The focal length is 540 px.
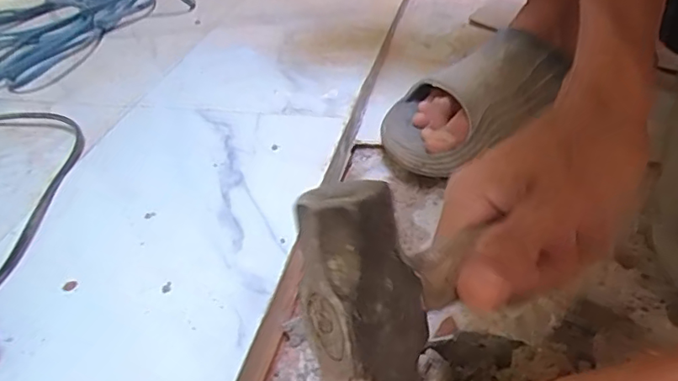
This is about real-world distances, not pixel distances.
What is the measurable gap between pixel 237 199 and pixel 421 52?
1.152ft

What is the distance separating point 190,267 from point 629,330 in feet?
1.023

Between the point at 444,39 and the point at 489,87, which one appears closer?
the point at 489,87

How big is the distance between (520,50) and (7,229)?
0.473m

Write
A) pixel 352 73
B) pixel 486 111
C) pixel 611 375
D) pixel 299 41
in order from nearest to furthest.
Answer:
pixel 611 375, pixel 486 111, pixel 352 73, pixel 299 41

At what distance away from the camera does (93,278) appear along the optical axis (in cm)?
39.9

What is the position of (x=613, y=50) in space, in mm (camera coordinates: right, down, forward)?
(143, -73, 281)

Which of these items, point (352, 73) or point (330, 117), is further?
point (352, 73)

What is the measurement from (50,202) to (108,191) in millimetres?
47

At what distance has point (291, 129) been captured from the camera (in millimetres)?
534

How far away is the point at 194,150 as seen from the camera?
522mm

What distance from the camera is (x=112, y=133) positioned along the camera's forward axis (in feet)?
1.829

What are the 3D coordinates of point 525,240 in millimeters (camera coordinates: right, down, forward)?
(81, 22, 234)

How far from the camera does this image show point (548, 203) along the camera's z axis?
9.45 inches

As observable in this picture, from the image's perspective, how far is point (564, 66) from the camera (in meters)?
0.487

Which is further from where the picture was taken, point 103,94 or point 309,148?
point 103,94

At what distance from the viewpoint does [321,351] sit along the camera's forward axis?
21.6cm

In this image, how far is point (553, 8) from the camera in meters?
0.490

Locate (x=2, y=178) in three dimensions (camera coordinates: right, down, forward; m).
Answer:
(-0.324, -0.011, 0.515)

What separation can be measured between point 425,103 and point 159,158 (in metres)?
0.267

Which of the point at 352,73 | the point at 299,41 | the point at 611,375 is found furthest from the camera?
the point at 299,41

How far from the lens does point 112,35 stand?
2.506 feet

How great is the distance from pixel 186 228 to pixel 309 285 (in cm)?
25.3
